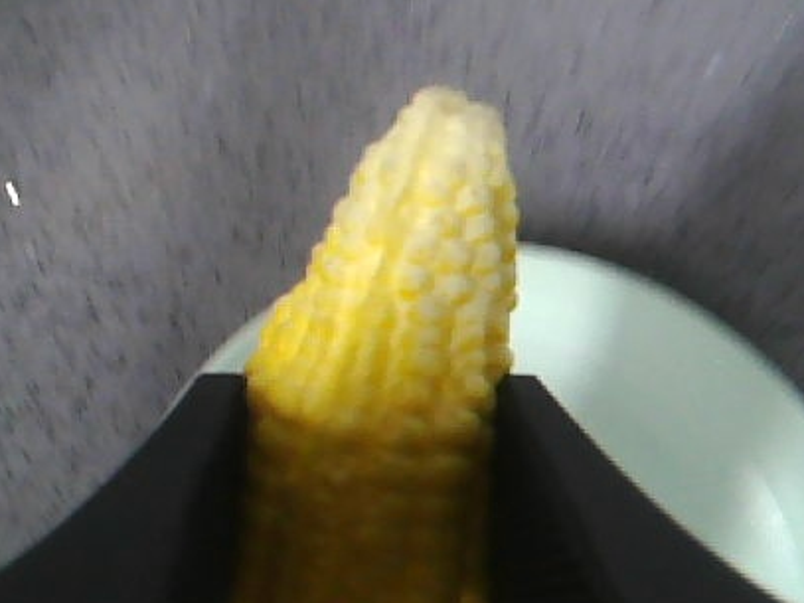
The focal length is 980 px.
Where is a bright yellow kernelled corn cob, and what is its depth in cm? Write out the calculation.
Pixel: (382, 356)
Edges: (250, 396), (493, 403)
Span in the image = √((493 - 250)² + (403 - 396)²) = 243 px
True span ≈ 2.7 cm
Distance = focal length × true span / span in the image = 980 × 2.7 / 243 = 10.9 cm
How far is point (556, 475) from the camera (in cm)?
8.9
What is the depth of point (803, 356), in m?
0.266
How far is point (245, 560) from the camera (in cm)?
7.6
